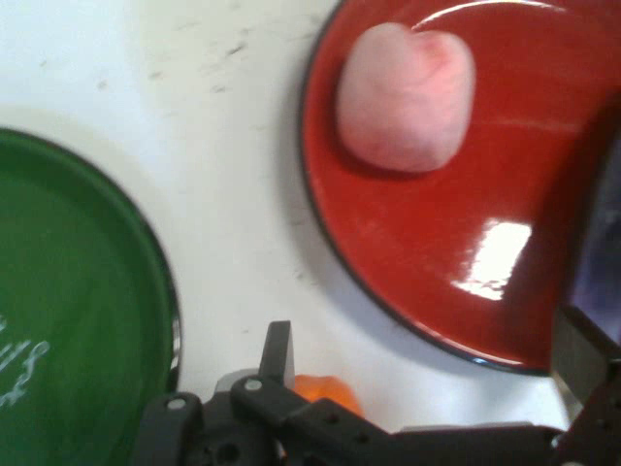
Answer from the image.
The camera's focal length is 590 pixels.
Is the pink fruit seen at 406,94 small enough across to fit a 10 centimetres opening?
Yes
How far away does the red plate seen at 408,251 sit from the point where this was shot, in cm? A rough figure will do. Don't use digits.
Thirty-one centimetres
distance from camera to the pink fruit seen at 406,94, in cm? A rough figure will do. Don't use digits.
Twenty-six centimetres
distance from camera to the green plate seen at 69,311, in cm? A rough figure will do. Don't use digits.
Thirty centimetres
